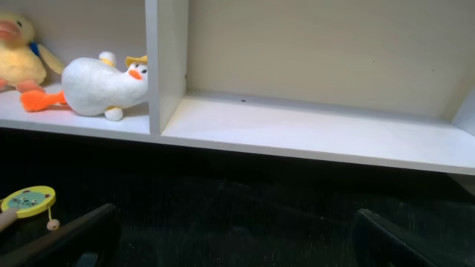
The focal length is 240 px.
Looking down the gripper's axis, how far ahead of the tips is the yellow plush duck?
Around 10.8 inches to go.
how much do we shift the wrist sideways to center the fingers on the yellow plush duck
12.4 inches to the left, roughly.
